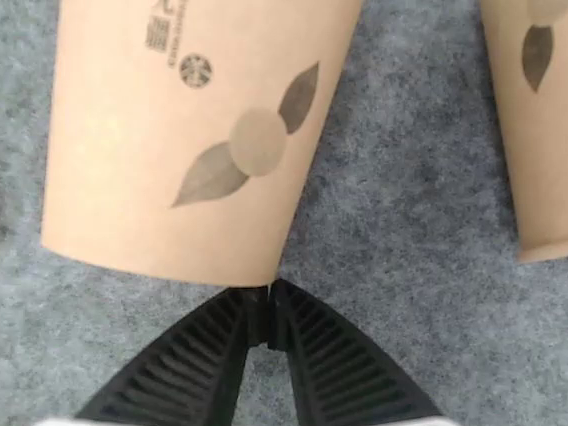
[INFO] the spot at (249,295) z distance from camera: 0.12 m
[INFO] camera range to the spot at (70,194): 0.09 m
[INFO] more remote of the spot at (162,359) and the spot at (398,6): the spot at (398,6)
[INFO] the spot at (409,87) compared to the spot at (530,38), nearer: the spot at (530,38)
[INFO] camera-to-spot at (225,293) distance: 0.12 m
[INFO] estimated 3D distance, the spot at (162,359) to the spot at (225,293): 0.03 m
